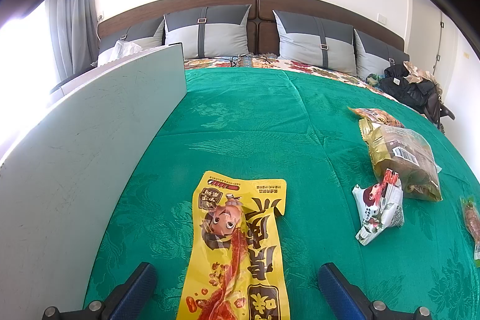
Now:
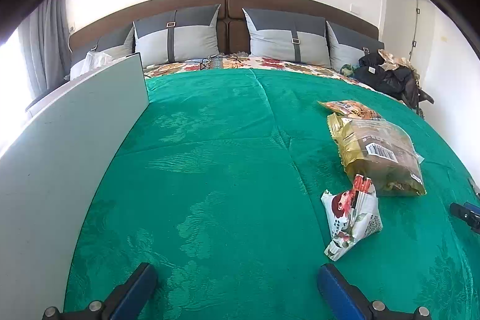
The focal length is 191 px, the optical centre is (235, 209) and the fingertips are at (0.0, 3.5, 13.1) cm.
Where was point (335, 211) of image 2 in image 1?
[366, 200]
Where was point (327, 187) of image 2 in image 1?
[357, 183]
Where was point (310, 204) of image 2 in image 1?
[342, 195]
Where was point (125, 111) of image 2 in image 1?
[167, 95]
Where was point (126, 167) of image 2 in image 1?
[168, 146]
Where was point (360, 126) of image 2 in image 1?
[387, 131]
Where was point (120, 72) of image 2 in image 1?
[163, 59]
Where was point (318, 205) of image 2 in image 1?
[349, 197]
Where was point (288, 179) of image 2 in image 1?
[323, 171]
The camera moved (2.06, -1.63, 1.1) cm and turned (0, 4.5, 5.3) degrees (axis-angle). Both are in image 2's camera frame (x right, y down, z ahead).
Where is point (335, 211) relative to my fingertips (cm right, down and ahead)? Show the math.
Same point in image 1: (366, 200)
Lens distortion: too large to triangulate
Depth ~ 11.6 cm
Right of the camera ~ 6.7 cm
Down from the camera ~ 0.1 cm
Offset = (right, down, depth) - fingertips = (6.7, 0.1, 11.6) - (0.0, 3.5, 13.1) = (6.7, -3.4, -1.5) cm
Would closing now pinch that exact spot? no
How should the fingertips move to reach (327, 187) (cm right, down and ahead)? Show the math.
Same point in image 1: (357, 183)
Lens distortion: too large to triangulate
Depth ~ 15.5 cm
Right of the camera ~ 8.1 cm
Down from the camera ~ -1.9 cm
Offset = (right, down, depth) - fingertips = (8.1, -1.9, 15.5) - (0.0, 3.5, 13.1) = (8.1, -5.4, 2.4) cm
Would closing now pinch that exact spot? no
